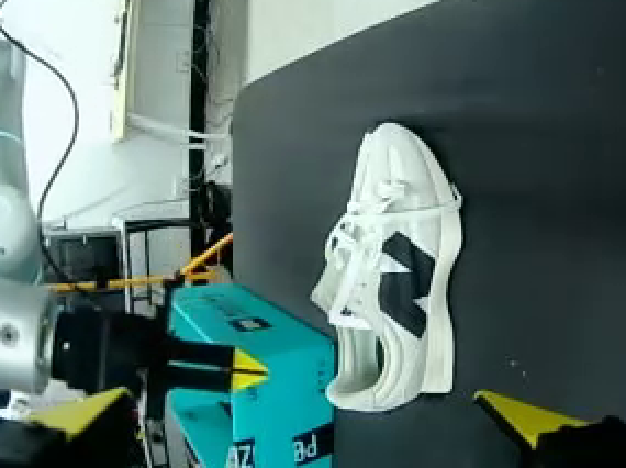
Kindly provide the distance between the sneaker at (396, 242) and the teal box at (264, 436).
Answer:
Roughly 13.6 inches in a straight line.
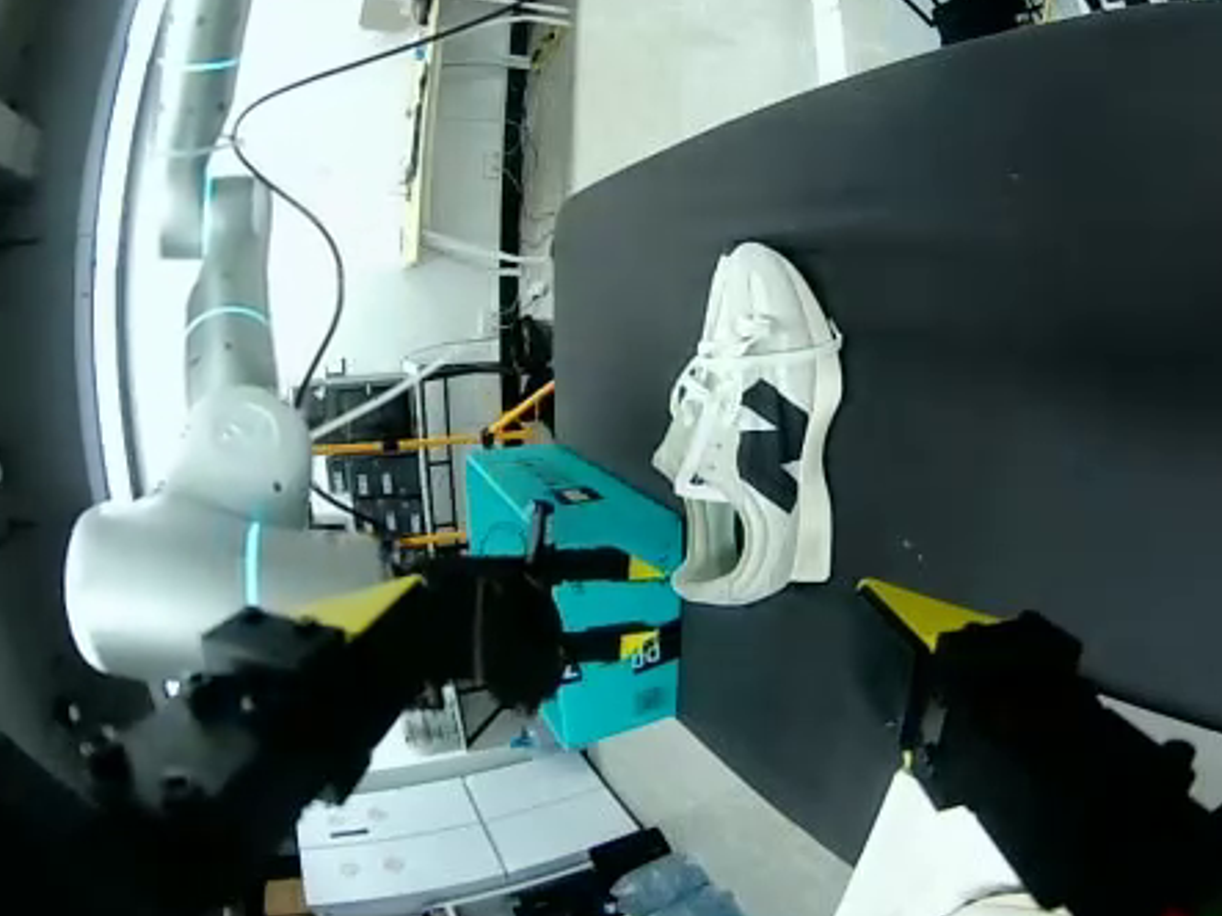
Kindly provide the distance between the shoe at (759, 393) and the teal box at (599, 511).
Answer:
Roughly 11.6 inches in a straight line.
